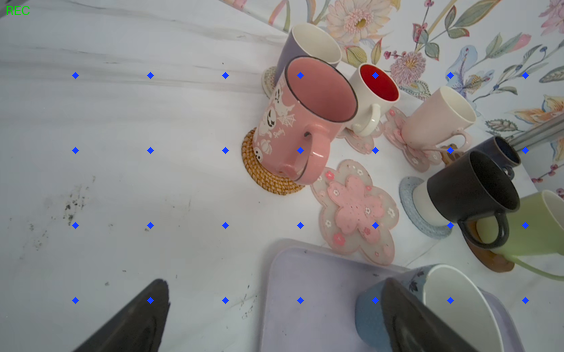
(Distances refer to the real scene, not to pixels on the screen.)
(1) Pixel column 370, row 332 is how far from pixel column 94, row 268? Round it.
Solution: 27 centimetres
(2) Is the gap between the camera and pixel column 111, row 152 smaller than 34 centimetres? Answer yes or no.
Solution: Yes
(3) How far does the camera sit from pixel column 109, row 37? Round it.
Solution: 30 centimetres
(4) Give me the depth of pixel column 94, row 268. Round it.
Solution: 20 centimetres
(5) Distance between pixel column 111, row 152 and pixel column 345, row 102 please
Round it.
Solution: 26 centimetres
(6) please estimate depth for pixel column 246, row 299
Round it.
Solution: 23 centimetres
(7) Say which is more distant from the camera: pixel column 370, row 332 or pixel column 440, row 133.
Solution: Pixel column 440, row 133
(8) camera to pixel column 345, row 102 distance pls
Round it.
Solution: 25 centimetres
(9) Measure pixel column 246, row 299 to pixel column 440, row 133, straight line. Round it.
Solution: 42 centimetres
